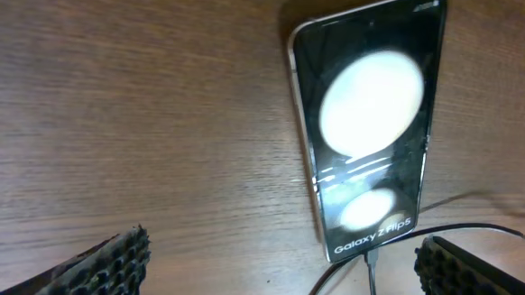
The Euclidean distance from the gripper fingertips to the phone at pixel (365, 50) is 8.5 centimeters.
